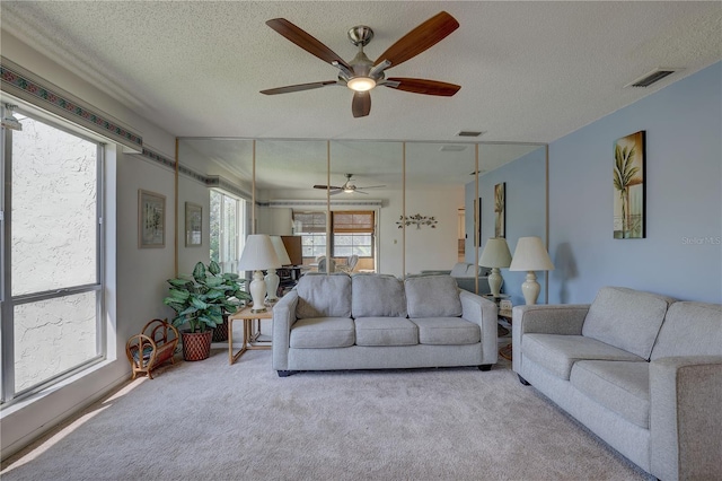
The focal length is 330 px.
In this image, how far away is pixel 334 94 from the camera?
2738mm

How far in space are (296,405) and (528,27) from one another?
2864 millimetres

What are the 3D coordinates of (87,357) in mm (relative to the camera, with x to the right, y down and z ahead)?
(-2170, 926, 2641)

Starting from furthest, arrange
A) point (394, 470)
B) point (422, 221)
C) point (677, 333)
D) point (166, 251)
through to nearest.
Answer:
point (422, 221), point (166, 251), point (677, 333), point (394, 470)

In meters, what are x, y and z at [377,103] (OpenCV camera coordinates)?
(0.14, -1.21, 2.94)

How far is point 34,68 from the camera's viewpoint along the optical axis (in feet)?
6.77

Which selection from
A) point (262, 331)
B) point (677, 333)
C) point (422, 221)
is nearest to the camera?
point (677, 333)

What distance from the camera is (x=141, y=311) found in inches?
123

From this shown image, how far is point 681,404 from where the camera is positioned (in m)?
1.51

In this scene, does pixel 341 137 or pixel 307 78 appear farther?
pixel 341 137

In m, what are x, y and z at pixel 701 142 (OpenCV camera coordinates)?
(2.39, -0.69, 2.34)

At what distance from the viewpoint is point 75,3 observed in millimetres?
1707

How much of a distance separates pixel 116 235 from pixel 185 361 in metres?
1.38

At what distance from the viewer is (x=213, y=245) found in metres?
4.70

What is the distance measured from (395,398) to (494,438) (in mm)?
767

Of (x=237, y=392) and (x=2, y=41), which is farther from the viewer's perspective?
(x=237, y=392)

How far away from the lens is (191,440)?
6.59 feet

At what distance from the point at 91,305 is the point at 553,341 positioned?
3.61 m

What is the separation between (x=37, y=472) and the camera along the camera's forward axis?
5.69 ft

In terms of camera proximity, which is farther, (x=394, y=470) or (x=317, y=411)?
(x=317, y=411)

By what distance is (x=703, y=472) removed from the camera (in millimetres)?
1519

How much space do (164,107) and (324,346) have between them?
258cm

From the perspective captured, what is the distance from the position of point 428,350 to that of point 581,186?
7.92 ft
